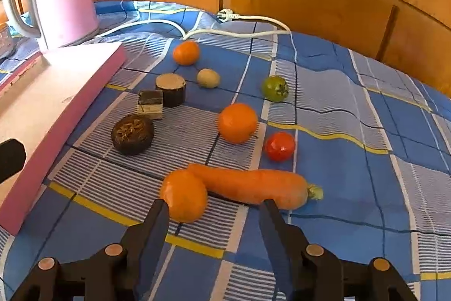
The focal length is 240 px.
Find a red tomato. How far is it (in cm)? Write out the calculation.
Pixel: (279, 146)
Opposite edges: (264, 147), (295, 147)
Apparent size = 295 - 264 = 31 px
Real size ≈ 2.9 cm
Depth = focal length * real size / apparent size = 240 * 2.9 / 31 = 22.5 cm
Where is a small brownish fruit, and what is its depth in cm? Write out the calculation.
Pixel: (208, 78)
Opposite edges: (196, 76), (220, 80)
Apparent size = sqrt((220 - 196)^2 + (80 - 76)^2) = 24 px
Real size ≈ 3.1 cm
Depth = focal length * real size / apparent size = 240 * 3.1 / 24 = 31.0 cm
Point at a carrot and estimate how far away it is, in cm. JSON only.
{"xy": [249, 184], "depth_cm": 17.3}
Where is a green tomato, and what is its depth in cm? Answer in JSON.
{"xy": [275, 88], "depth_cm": 27.3}
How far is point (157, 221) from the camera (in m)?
0.096
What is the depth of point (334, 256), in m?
0.069
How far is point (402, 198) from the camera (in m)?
0.184
